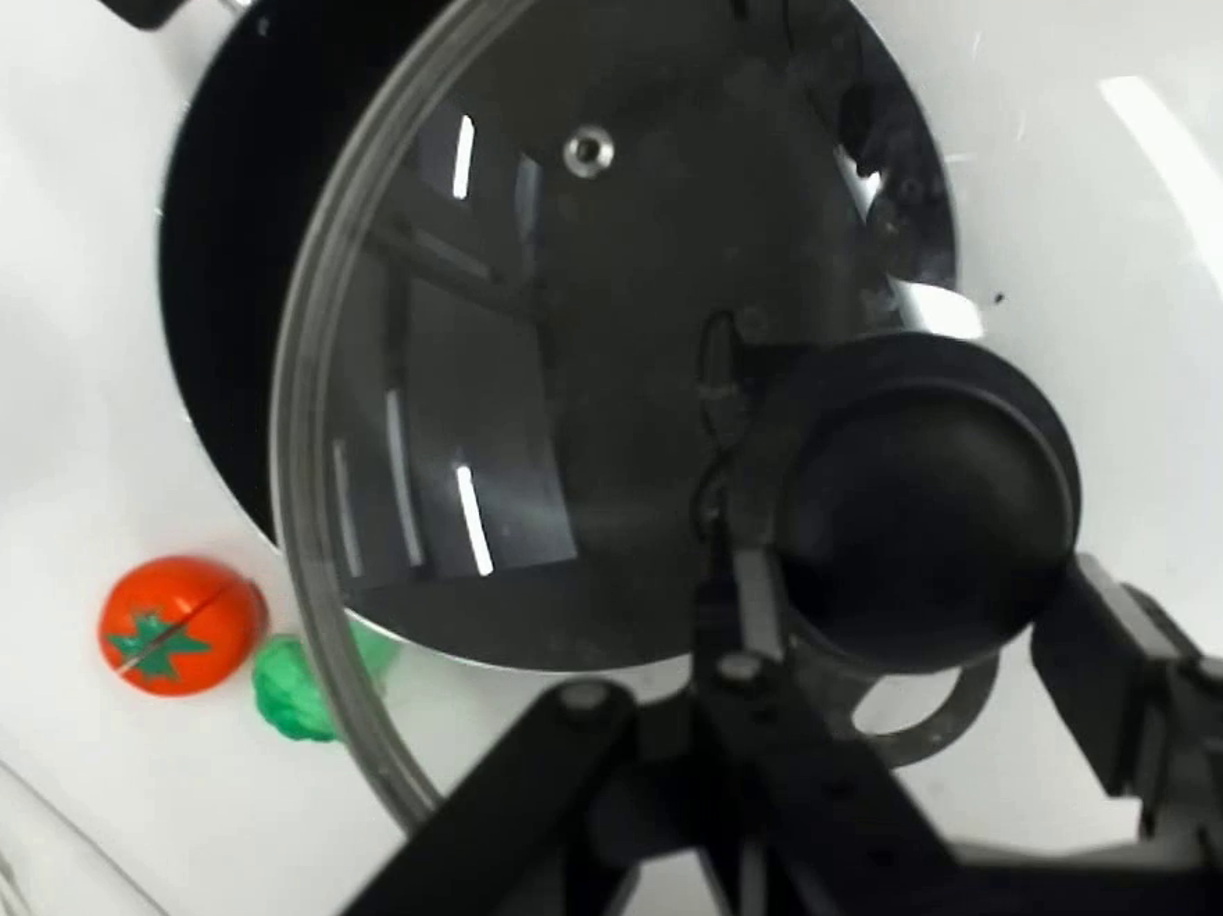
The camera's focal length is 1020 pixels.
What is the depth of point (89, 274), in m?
0.407
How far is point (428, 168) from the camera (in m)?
0.210
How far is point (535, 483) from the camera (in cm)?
22.1
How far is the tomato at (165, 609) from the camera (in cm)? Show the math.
Actual size ≈ 5.8 cm
Edge pixels: (127, 571), (231, 675)
Size in pixels = sqrt((231 - 127)^2 + (675 - 571)^2) = 147 px
Distance from the camera = focal length * actual size / size in pixels = 1020 * 5.8 / 147 = 40.2 cm
